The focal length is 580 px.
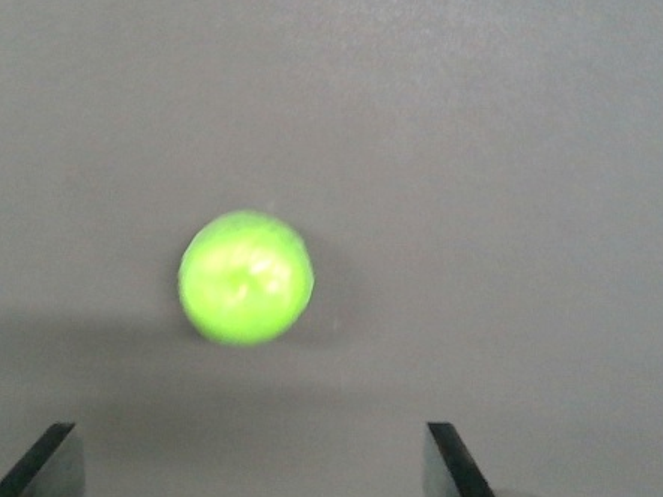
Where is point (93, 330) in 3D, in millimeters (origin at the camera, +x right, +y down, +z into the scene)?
(-150, 52, 354)

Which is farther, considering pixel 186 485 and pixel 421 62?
pixel 186 485

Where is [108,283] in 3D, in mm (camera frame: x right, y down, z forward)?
(-139, 22, 350)

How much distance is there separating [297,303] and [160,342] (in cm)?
11.0

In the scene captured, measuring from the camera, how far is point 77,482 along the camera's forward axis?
145mm

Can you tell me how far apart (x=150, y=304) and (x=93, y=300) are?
0.036 m

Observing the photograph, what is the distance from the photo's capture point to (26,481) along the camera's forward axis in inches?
4.63

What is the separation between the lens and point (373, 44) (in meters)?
0.344

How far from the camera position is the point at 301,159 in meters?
0.350

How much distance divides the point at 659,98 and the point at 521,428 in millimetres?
224

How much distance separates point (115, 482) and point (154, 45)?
0.280 metres

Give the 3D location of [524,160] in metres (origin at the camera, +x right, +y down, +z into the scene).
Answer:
(0.117, -0.054, 0.364)

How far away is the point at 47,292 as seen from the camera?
347mm

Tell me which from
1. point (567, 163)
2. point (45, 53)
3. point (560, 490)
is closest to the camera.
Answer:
point (45, 53)

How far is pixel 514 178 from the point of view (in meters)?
0.365

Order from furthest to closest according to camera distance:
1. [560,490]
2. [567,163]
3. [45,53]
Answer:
[560,490]
[567,163]
[45,53]

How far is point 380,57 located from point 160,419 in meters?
0.265

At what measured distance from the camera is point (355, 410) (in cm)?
37.9

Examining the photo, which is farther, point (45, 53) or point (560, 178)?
point (560, 178)

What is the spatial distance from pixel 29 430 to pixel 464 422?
28.4 centimetres

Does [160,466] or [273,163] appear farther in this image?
[160,466]

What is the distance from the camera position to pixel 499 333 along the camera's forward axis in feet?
1.247

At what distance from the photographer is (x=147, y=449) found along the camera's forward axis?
14.55 inches
